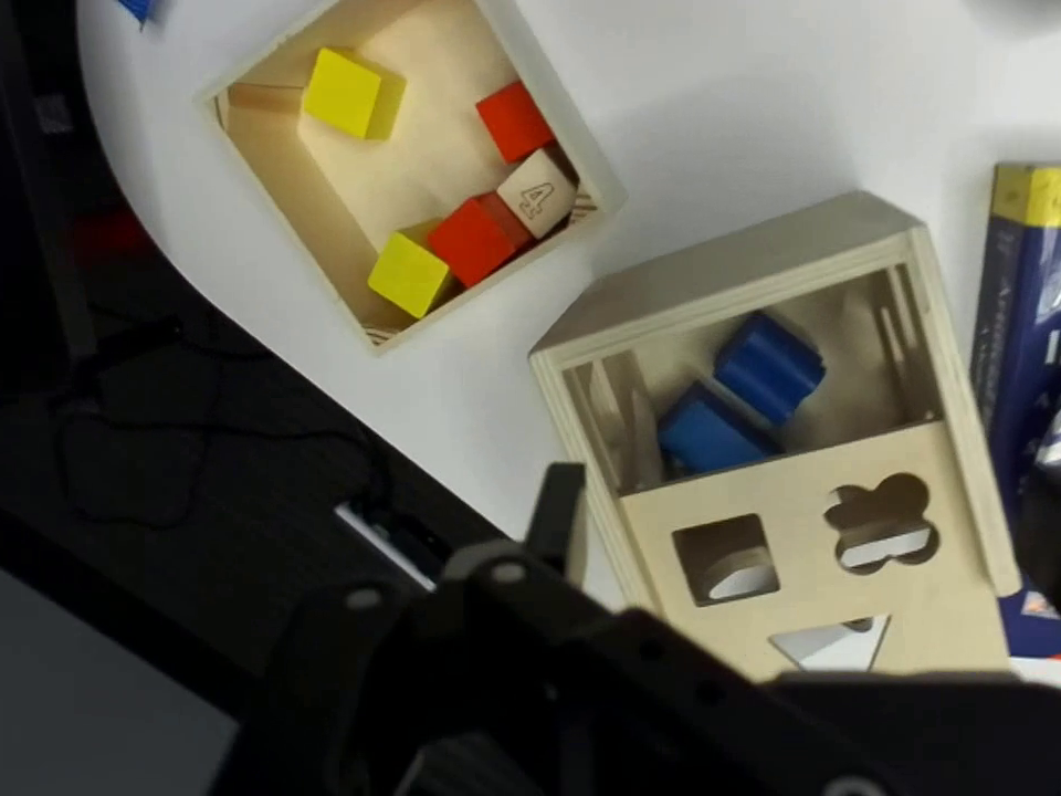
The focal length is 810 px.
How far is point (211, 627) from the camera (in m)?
1.55
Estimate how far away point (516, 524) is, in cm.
47.2
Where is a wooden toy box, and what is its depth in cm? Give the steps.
Location: (883, 473)
Edge pixels: (601, 539), (975, 414)
Span in the image = sqrt((975 - 601)^2 + (539 - 414)^2) = 394 px
Physical span ≈ 14.2 cm
Depth = focal length * physical span / span in the image = 810 * 14.2 / 394 = 29.2 cm
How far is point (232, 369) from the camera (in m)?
1.37
